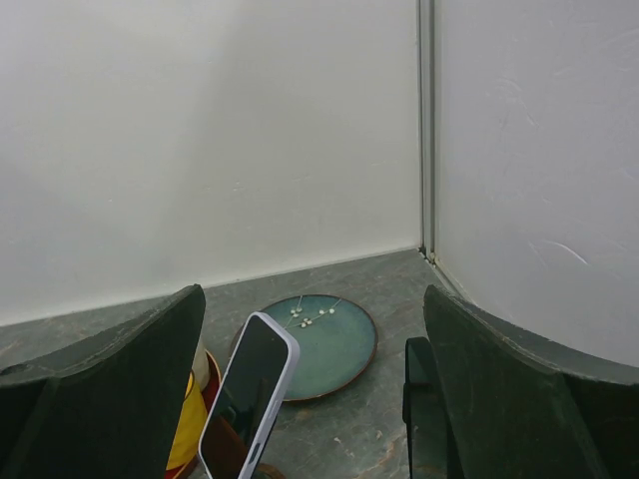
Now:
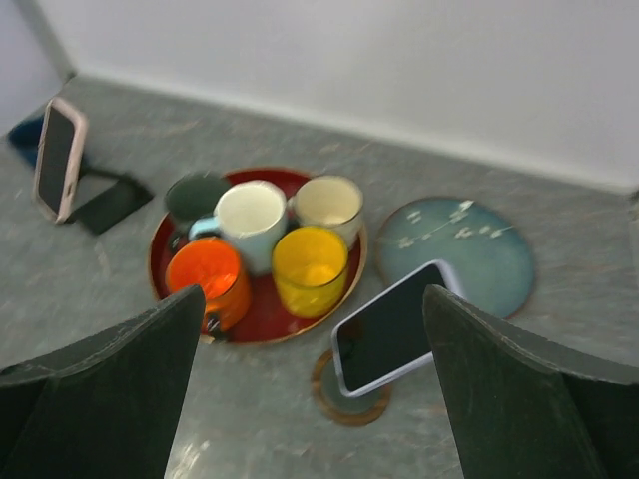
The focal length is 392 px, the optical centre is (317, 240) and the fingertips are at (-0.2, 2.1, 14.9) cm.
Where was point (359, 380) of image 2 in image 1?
[235, 472]
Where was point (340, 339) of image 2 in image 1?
[207, 449]
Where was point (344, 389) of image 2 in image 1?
out of view
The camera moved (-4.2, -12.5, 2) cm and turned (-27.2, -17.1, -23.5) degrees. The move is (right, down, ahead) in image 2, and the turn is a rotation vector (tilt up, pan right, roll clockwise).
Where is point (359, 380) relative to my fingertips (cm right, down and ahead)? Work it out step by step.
Same point in image 1: (235, 472)
Lens distortion: small
Corrected for the turn = (235, 472) rotated by (27.2, 17.1, 23.5) degrees = (318, 243)
Disparity in y = 243 - 380 = -137 px
Pixels from centre = 243 - 240 = 3 px
Depth = (focal length * move down - pixels from centre * move ahead) / disparity = (392 * (-12.5) - 3 * 2) / (-137) = (-4900 - 6) / (-137) = -4906 / (-137) = 35.8 cm
Right of the camera = (x - centre x) * depth / focal length = (359 - 317) * 35.8 / 392 = 3.8 cm
Down from the camera = (y - centre y) * depth / focal length = (380 - 240) * 35.8 / 392 = 12.8 cm
From the fingertips = (right, down, depth) - fingertips = (3.8, 12.8, 35.8) - (-0.2, 2.1, 14.9) = (4.0, 10.7, 20.9) cm
Between the fingers? no
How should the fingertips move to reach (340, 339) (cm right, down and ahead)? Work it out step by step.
Same point in image 1: (207, 449)
Lens distortion: small
Corrected for the turn = (207, 449) rotated by (27.2, 17.1, 23.5) degrees = (303, 216)
Disparity in y = 216 - 339 = -123 px
Pixels from centre = 216 - 240 = -24 px
Depth = (focal length * move down - pixels from centre * move ahead) / disparity = (392 * (-12.5) - (-24) * 2) / (-123) = (-4900 - (-48)) / (-123) = -4852 / (-123) = 39.4 cm
Right of the camera = (x - centre x) * depth / focal length = (340 - 317) * 39.4 / 392 = 2.3 cm
Down from the camera = (y - centre y) * depth / focal length = (339 - 240) * 39.4 / 392 = 10.0 cm
From the fingertips = (right, down, depth) - fingertips = (2.3, 10.0, 39.4) - (-0.2, 2.1, 14.9) = (2.5, 7.9, 24.5) cm
Between the fingers? no
